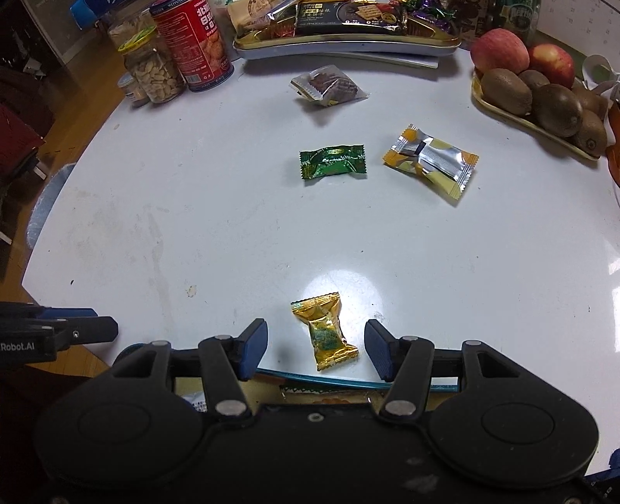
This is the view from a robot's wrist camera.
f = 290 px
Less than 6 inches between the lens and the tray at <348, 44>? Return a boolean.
false

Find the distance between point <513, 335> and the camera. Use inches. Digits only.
7.0

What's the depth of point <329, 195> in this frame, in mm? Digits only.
246

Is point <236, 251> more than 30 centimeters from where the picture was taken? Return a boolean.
false

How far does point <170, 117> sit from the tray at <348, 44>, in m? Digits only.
0.260

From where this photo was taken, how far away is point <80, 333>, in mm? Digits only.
144

